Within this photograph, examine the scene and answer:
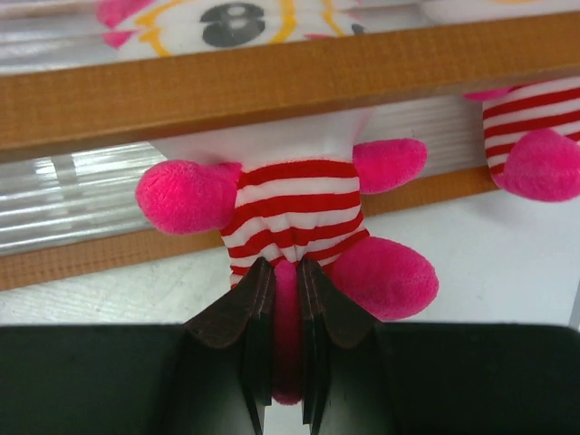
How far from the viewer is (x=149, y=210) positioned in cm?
12.3

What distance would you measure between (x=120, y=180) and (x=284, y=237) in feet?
0.513

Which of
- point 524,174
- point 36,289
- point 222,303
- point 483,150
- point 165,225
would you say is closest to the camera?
point 222,303

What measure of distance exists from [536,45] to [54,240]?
0.847ft

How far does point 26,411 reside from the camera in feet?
0.096

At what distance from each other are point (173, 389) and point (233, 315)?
0.051 m

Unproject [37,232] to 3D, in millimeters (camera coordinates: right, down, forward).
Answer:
(-158, 10, 222)

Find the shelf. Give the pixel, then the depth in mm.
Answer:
(272, 82), 96 mm

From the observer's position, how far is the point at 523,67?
110 mm

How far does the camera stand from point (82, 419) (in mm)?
29

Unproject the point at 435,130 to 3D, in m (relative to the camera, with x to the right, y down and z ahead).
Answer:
(0.112, -0.065, 0.269)

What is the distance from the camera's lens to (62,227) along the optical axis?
22.5cm

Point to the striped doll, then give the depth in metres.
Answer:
(295,213), 0.127 metres

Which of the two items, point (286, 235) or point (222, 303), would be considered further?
point (286, 235)

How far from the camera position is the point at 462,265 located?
278 mm

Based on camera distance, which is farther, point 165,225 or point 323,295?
point 165,225

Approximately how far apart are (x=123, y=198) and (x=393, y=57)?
0.637ft

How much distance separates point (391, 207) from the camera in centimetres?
24.4

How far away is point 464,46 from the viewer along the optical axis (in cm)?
10.7
